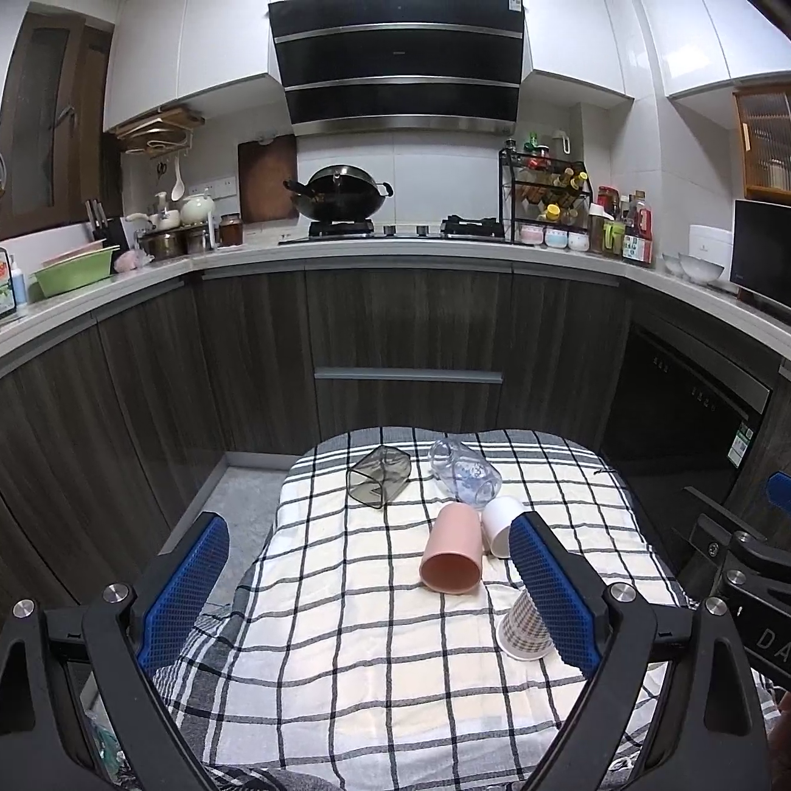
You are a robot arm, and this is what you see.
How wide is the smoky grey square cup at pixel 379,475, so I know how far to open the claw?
11.1 cm
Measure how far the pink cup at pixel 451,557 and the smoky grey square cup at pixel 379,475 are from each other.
20.8 cm
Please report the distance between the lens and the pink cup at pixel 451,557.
42.7 cm
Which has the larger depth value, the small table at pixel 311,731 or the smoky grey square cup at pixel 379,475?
the smoky grey square cup
